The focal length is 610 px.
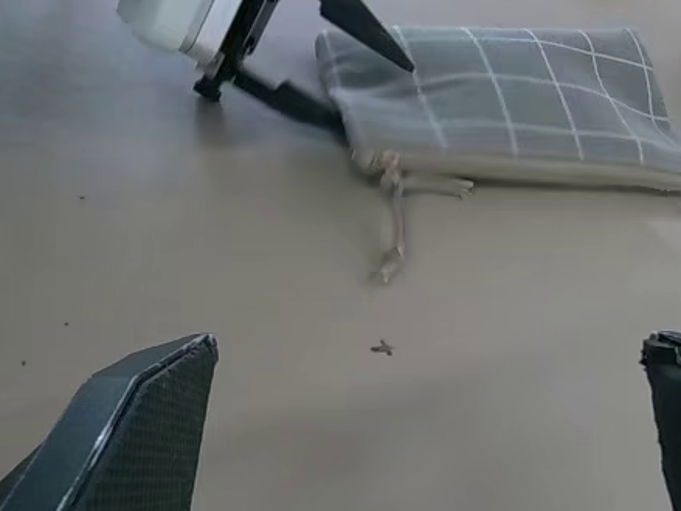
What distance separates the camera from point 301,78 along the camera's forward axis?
0.376 m

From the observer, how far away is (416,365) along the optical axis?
25.2cm

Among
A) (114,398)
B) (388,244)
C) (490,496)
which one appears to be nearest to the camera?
(114,398)

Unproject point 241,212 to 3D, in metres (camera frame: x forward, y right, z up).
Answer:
(0.294, -0.047, 0.020)

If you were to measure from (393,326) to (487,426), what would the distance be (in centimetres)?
5.8

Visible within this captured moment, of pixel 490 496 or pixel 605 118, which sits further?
pixel 605 118

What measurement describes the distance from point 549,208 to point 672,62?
242 mm

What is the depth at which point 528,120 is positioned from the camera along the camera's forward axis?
34.6 cm

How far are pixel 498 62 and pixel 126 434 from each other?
1.147 ft

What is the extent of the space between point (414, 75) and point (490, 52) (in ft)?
0.180

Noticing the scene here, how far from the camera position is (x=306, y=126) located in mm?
348

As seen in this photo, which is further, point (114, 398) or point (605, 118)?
point (605, 118)

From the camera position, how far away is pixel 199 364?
3.76 inches

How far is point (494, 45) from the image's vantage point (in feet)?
1.236

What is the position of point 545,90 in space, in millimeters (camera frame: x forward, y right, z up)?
(365, 122, 98)

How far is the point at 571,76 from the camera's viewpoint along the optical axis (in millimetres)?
379

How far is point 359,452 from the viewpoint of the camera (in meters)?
0.222

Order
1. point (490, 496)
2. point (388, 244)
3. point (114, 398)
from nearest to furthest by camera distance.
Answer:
point (114, 398) < point (490, 496) < point (388, 244)

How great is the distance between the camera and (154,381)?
78 mm

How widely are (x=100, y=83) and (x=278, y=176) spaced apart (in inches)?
4.37

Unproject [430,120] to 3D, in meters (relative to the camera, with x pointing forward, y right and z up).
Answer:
(0.331, 0.048, 0.072)

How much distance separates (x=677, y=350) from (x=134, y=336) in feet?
0.653
